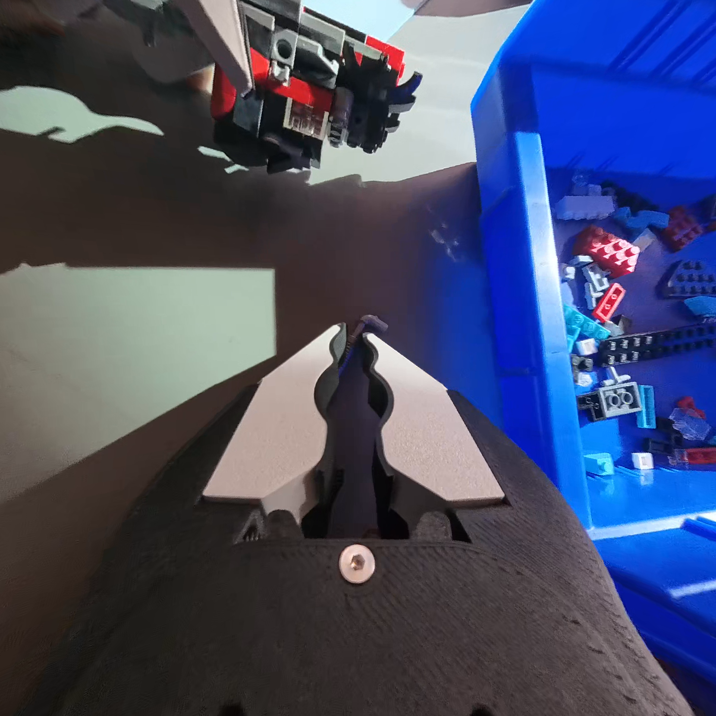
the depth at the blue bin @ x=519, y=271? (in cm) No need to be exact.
12 cm.

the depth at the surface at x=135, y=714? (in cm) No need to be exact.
4 cm.

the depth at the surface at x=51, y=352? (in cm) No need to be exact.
13 cm.

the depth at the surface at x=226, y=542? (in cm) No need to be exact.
6 cm.

